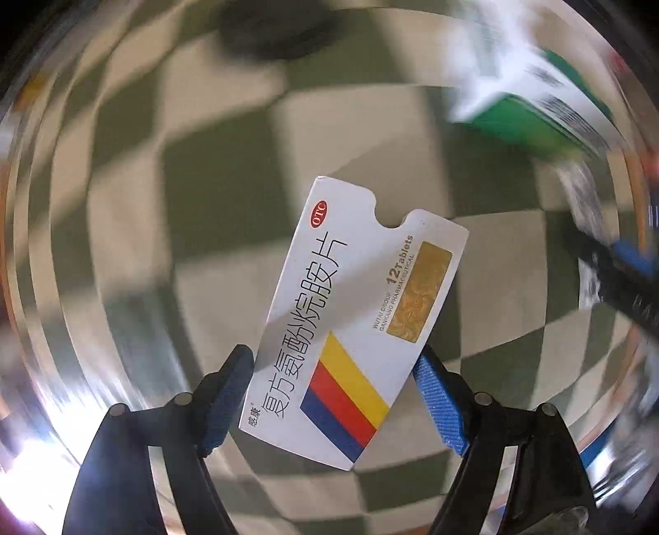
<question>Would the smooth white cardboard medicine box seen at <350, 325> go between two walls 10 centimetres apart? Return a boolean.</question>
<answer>True</answer>
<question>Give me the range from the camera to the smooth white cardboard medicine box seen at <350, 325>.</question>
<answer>Approximately 11 centimetres</answer>
